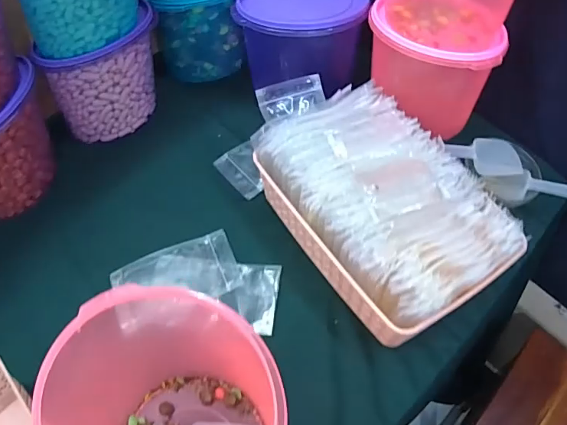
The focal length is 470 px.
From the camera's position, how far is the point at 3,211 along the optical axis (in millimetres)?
648

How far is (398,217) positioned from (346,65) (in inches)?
13.16

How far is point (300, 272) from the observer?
593 millimetres

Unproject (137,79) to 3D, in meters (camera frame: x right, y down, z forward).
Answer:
(-0.241, -0.215, 0.714)

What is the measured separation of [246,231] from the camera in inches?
24.93

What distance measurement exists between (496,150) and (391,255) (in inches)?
11.08

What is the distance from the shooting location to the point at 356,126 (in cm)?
59.8

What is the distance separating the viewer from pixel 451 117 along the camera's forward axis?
728mm

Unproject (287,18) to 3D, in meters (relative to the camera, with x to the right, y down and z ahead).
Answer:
(-0.004, -0.300, 0.687)

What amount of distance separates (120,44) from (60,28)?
3.89 inches

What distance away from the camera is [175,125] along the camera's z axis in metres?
0.78

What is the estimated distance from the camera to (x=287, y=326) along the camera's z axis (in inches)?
21.86

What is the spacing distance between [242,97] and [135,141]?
197 millimetres

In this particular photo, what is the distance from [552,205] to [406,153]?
0.913ft

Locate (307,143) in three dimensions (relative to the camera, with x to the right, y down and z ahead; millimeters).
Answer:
(28, -87, 586)

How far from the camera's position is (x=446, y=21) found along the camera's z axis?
622 mm

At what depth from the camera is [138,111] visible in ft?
2.48

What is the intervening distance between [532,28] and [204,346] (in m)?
0.66
